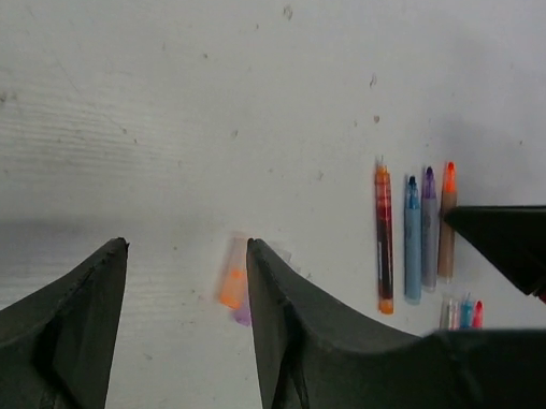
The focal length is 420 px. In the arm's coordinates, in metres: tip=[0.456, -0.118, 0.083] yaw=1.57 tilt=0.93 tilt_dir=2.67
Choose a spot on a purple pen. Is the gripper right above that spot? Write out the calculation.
Purple pen: pixel (431, 215)
Spot straight below the gripper: (123, 220)
Offset right in the picture ≈ 0.259 m
Offset up in the picture ≈ -0.016 m
Picture right, in the arm's axes = (cos(yaw), sin(yaw)) = (cos(1.57), sin(1.57)) = (0.001, 1.000)
Picture up, in the arm's axes = (-sin(yaw), cos(yaw)) = (-1.000, 0.001)
Move = offset right · picture right + offset up · picture up = 0.259 · (0.001, 1.000) + (-0.016) · (-1.000, 0.001) = (0.016, 0.259) m
New position = tip + move = (0.456, -0.118) + (0.016, 0.259) = (0.472, 0.141) m
Distance to move = √(0.016² + 0.259²) = 0.259 m
Lined up (within 0.02 m)? 0.259 ≥ 0.02, so no
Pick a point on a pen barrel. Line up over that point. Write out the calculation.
Pen barrel: pixel (445, 264)
Spot straight below the gripper: (123, 220)
Offset right in the picture ≈ 0.296 m
Offset up in the picture ≈ -0.064 m
Picture right, in the arm's axes = (cos(yaw), sin(yaw)) = (cos(1.57), sin(1.57)) = (0.001, 1.000)
Picture up, in the arm's axes = (-sin(yaw), cos(yaw)) = (-1.000, 0.001)
Move = offset right · picture right + offset up · picture up = 0.296 · (0.001, 1.000) + (-0.064) · (-1.000, 0.001) = (0.064, 0.296) m
New position = tip + move = (0.456, -0.118) + (0.064, 0.296) = (0.520, 0.178) m
Distance to move = √(0.064² + 0.296²) = 0.303 m
Lined up to begin with (within 0.02 m)? 0.303 ≥ 0.02, so no
